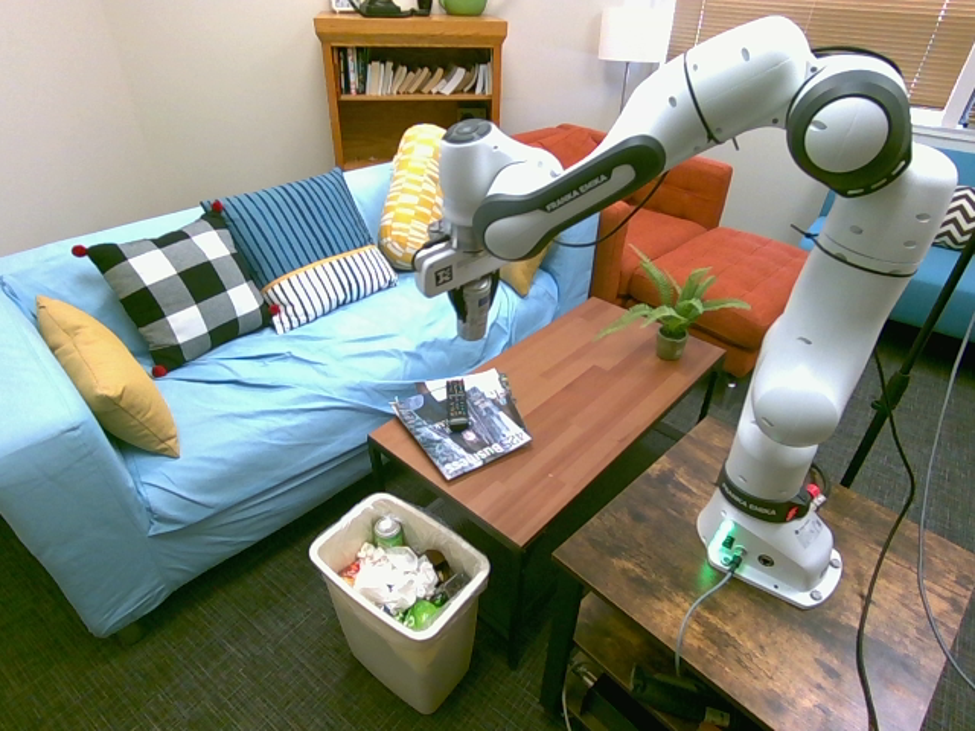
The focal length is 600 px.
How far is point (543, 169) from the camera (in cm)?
82.6
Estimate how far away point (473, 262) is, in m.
0.981
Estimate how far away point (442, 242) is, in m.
0.932
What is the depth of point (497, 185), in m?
0.810
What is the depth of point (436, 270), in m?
0.946
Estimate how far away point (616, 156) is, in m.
0.690
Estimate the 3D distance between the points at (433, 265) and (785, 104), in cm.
51.2
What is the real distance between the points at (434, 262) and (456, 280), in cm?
6.5
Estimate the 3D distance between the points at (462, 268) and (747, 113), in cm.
47.3
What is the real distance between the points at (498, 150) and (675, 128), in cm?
24.4
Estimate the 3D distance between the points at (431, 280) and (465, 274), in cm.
6.4
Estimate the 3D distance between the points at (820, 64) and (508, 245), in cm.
38.8
